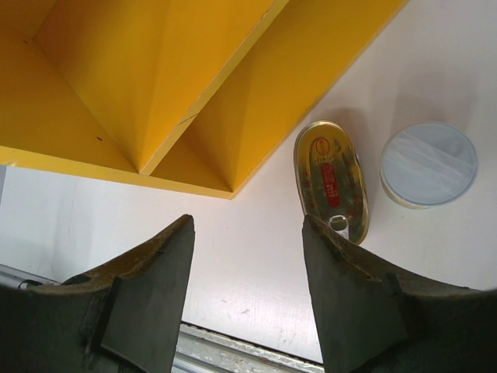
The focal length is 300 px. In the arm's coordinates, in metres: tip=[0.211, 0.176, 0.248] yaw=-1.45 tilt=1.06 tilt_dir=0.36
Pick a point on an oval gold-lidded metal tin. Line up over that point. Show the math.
Oval gold-lidded metal tin: at (328, 175)
Spot straight below the gripper: (325, 220)
Offset right in the picture ≈ 0.011 m
Offset up in the picture ≈ 0.050 m
Picture right, in the arm's axes = (cos(yaw), sin(yaw)) = (cos(-1.45), sin(-1.45)) = (0.121, -0.993)
Picture up, in the arm's axes = (-sin(yaw), cos(yaw)) = (0.993, 0.121)
Move = offset right × picture right + offset up × picture up = 0.011 × (0.121, -0.993) + 0.050 × (0.993, 0.121) = (0.051, -0.005) m
New position = tip + move = (0.211, 0.176) + (0.051, -0.005) = (0.262, 0.171) m
Distance to move = √(0.051² + (-0.005)²) = 0.051 m
Lined up already (within 0.02 m)? 0.051 ≥ 0.02, so no
